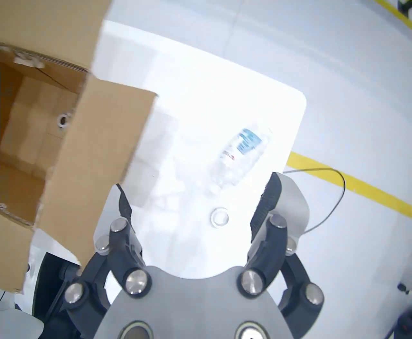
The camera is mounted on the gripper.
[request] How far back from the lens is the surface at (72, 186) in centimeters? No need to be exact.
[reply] Depth: 20cm.
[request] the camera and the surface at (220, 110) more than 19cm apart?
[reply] Yes
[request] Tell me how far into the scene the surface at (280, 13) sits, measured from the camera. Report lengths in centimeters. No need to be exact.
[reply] The camera is 98cm from the surface at (280, 13).
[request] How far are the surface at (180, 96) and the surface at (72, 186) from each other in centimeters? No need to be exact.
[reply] It comes to 28cm.
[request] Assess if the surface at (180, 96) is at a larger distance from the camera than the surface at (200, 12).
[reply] No
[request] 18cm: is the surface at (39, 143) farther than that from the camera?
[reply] Yes
